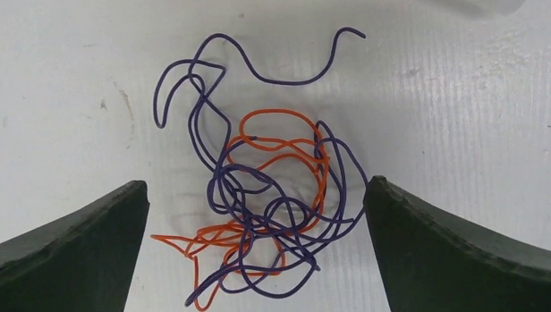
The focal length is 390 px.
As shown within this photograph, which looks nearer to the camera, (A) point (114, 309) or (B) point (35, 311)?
(B) point (35, 311)

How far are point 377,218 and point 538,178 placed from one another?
0.333 ft

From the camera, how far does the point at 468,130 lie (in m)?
0.19

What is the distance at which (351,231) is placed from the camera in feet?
0.69

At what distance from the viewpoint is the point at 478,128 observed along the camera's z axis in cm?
18.8

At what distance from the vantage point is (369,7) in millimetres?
189

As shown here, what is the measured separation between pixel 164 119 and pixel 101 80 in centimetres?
4.7

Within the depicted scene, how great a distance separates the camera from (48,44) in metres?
0.23

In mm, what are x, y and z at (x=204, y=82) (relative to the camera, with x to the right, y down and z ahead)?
(-40, -41, 214)

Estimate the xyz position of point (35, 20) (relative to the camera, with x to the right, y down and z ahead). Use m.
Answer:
(-0.150, -0.085, 0.229)

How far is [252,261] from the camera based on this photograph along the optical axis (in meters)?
0.23

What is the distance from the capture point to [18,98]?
0.793ft

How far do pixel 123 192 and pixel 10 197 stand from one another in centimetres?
18.8

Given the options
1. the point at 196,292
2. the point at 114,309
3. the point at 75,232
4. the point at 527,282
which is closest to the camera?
the point at 527,282

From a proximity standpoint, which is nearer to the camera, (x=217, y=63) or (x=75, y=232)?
(x=75, y=232)

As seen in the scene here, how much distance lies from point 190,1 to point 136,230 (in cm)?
13.3

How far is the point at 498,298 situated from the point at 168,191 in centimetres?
19.1

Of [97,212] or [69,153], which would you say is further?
[69,153]

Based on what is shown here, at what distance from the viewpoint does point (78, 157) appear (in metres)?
0.24

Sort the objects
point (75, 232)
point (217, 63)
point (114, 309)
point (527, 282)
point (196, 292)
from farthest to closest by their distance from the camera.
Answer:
point (196, 292), point (217, 63), point (114, 309), point (75, 232), point (527, 282)

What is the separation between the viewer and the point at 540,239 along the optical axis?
7.53 inches

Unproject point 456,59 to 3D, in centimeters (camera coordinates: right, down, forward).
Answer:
(8.6, -4.6, 18.5)

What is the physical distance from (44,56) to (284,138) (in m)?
0.16
